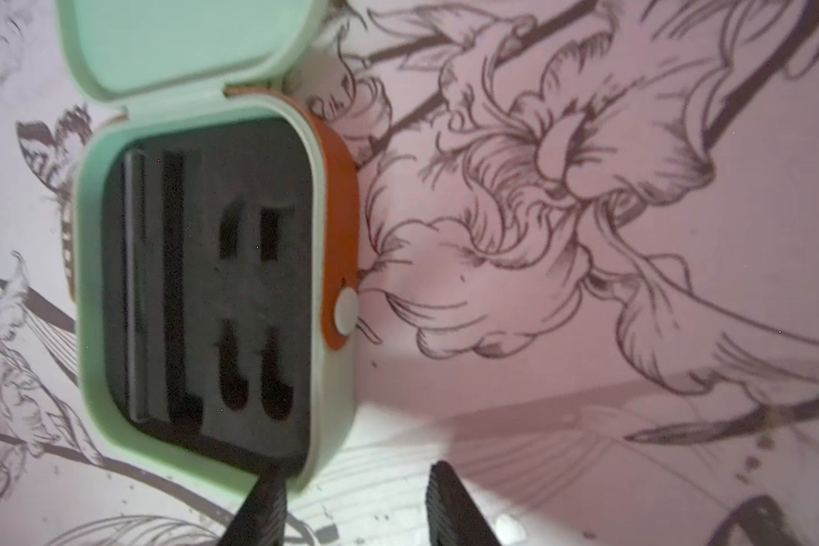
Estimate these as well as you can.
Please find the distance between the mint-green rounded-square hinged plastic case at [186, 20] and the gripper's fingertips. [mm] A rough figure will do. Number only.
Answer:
138
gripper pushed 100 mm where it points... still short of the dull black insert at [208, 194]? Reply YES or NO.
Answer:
NO
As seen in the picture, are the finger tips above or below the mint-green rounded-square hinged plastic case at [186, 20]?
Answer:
below
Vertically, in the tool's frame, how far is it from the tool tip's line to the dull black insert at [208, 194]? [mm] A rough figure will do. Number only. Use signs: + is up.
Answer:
54
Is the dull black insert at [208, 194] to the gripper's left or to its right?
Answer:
left
